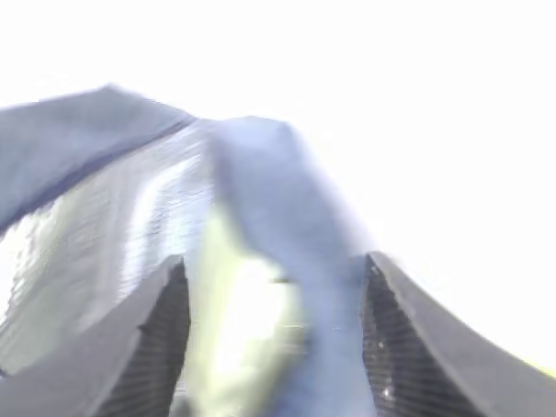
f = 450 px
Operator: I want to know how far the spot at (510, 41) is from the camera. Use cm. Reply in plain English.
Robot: 18.6 centimetres from the camera.
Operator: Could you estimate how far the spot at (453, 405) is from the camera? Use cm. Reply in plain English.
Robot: The depth is 6.6 centimetres.
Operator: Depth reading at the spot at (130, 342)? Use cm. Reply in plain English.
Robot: 8.0 centimetres or so.
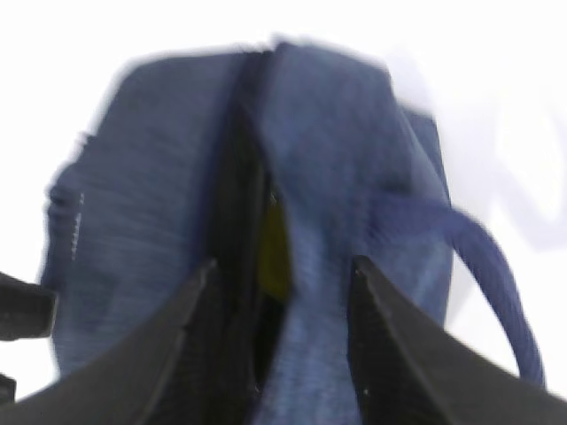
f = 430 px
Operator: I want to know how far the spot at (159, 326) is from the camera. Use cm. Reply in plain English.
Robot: 8.5 centimetres from the camera.
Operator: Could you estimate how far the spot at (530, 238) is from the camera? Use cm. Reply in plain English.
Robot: The depth is 27.5 centimetres.
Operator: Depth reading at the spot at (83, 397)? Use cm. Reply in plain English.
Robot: 6.3 centimetres or so.
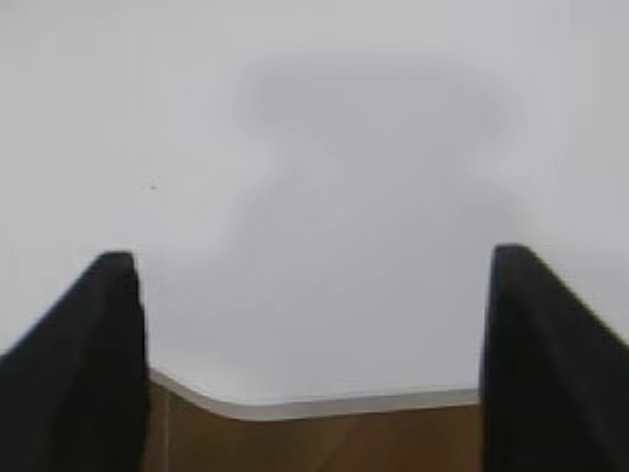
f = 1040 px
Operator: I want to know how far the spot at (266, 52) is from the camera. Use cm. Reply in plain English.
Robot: 41.6 centimetres from the camera.
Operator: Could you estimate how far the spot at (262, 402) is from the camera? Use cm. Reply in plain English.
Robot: The depth is 35.5 centimetres.
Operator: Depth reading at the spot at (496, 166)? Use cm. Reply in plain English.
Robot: 38.9 centimetres or so.
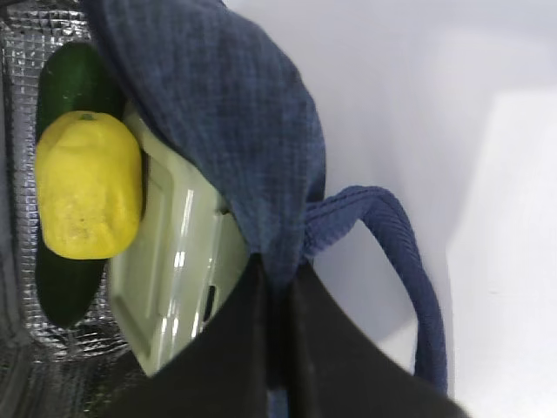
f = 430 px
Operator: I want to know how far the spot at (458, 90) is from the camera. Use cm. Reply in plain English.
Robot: 16.6 centimetres from the camera.
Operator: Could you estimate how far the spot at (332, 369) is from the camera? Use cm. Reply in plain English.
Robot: The depth is 6.9 centimetres.
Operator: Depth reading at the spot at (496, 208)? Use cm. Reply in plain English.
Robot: 16.1 centimetres or so.
